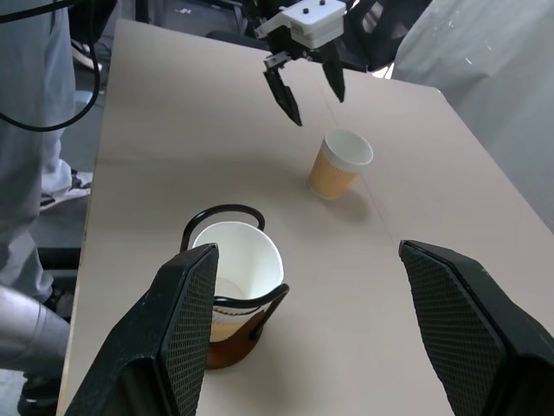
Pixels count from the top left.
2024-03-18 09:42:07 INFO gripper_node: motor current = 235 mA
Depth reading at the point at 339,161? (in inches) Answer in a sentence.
I'd estimate 17.2 inches.
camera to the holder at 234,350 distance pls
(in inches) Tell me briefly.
Around 12.1 inches.
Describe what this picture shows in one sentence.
A gripper's two dark jaws reach over a pale table where one paper cup sits in a brown and black holder and another stands on its own, with a second robotic gripper above it and a person's legs at the left.
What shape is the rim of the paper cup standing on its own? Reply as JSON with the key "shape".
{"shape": "round"}
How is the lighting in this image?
Fairly even, with soft shadows
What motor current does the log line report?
235 mA
